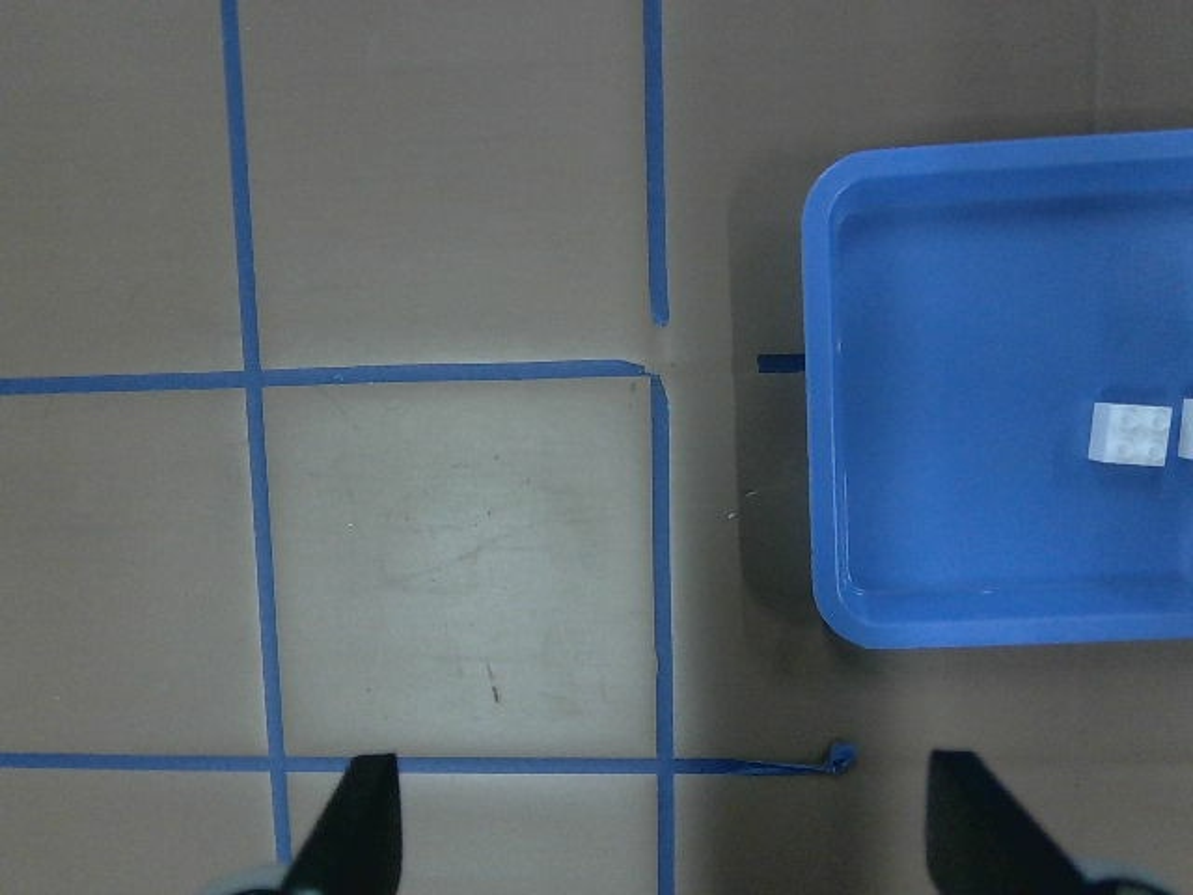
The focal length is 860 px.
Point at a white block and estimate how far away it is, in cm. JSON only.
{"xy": [1128, 433], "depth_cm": 46.5}
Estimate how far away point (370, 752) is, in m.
0.54
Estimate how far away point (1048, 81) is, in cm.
46.7
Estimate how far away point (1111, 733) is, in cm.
50.1
